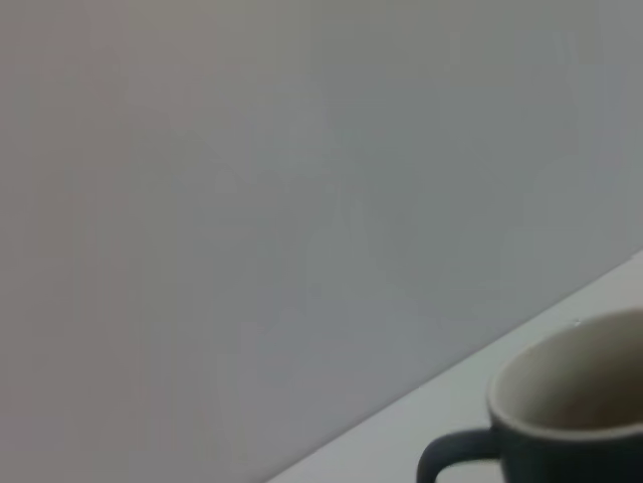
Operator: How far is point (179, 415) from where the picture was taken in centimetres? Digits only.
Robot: 40.2
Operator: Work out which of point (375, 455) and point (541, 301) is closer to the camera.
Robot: point (375, 455)
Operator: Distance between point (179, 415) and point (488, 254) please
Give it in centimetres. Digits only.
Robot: 26.6
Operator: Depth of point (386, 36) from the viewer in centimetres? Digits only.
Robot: 43.2
